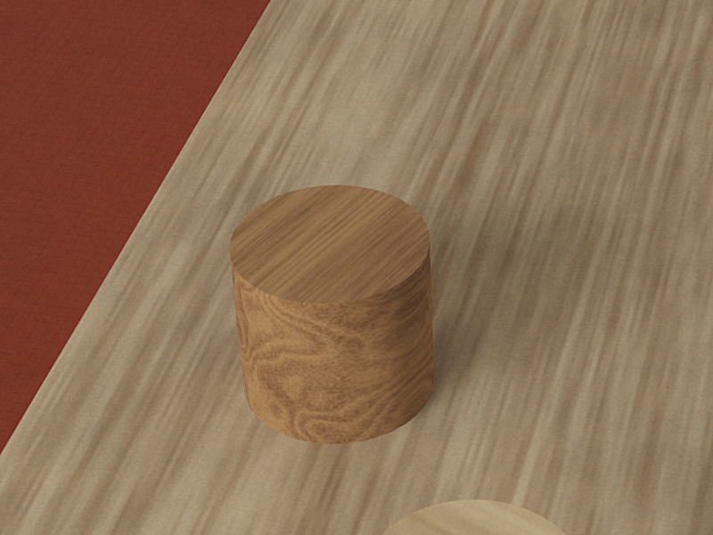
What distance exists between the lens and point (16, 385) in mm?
1713

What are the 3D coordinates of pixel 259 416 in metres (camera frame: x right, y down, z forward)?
(-0.025, 0.039, 0.543)

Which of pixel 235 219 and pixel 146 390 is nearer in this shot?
pixel 146 390

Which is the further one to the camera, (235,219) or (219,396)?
(235,219)

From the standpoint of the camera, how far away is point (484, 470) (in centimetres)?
52.4

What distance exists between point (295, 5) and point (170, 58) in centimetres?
141.6

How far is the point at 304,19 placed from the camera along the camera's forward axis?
2.322ft

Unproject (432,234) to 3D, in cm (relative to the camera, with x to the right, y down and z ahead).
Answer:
(2.2, -0.9, 60.5)

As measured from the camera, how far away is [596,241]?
1.965 ft

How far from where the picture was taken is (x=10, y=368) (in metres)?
1.731

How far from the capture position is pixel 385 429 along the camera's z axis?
0.536 meters

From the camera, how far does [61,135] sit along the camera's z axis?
201.1cm

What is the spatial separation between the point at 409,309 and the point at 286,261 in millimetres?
33

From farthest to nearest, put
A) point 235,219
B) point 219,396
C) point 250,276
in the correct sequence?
point 235,219, point 219,396, point 250,276

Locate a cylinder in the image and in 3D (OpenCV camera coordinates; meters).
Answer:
(334, 313), at (-0.005, 0.011, 0.509)

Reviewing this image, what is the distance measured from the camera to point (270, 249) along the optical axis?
526mm

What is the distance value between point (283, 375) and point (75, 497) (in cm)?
6.0

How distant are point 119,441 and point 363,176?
0.435 ft
